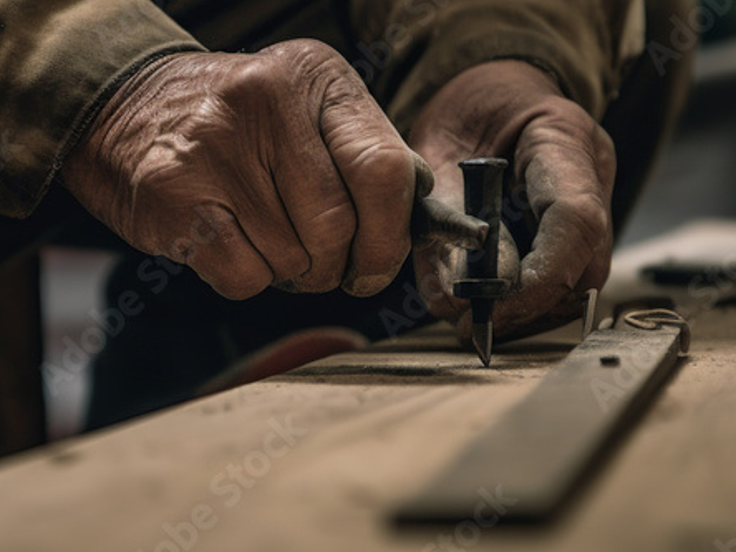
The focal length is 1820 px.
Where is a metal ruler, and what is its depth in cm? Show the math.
Pixel: (556, 430)
Endpoints: (400, 522), (685, 324)
Size in the image = √((685 − 400)² + (522 − 324)²) = 347 px
Physical size ≈ 12.5 cm
Distance = focal length × physical size ÷ size in the image = 1820 × 12.5 ÷ 347 = 65.6 cm
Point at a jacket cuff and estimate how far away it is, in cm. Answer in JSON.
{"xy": [27, 68], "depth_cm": 83.5}
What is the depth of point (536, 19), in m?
1.090
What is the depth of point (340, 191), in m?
0.829
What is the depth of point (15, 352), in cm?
125.2
